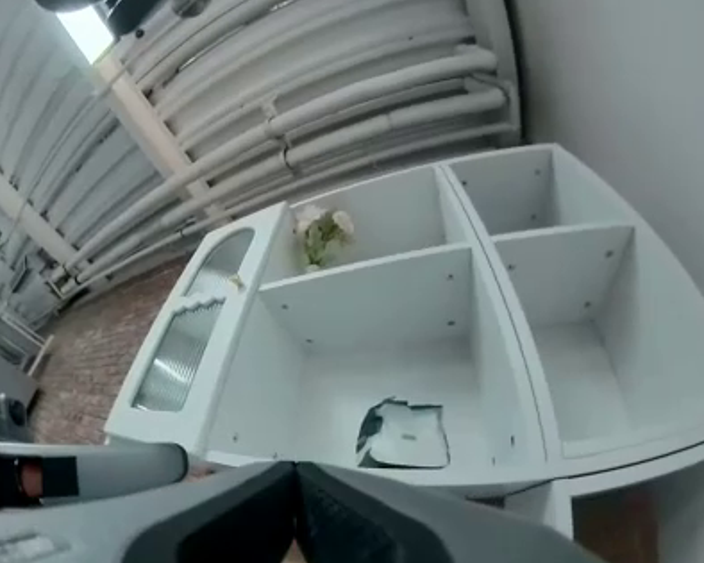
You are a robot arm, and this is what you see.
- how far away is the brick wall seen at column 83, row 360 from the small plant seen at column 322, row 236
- About 2.112 metres
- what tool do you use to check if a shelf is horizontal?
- A spirit level
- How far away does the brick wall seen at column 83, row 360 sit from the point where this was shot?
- About 1.335 metres
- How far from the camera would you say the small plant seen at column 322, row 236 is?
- About 0.675 metres
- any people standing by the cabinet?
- No
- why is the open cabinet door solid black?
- It's not, it's white with ribbed clear panels
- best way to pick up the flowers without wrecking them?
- Grip low, away from the petals
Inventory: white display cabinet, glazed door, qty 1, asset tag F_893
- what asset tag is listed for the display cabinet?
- The asset tag is F_893.
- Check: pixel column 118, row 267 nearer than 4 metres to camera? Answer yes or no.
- Yes
